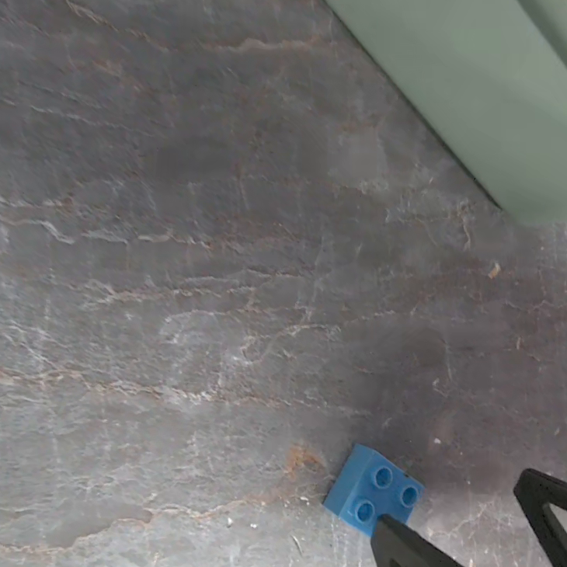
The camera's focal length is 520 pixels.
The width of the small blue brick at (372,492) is four centimetres.
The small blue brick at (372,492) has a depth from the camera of twenty-three centimetres.
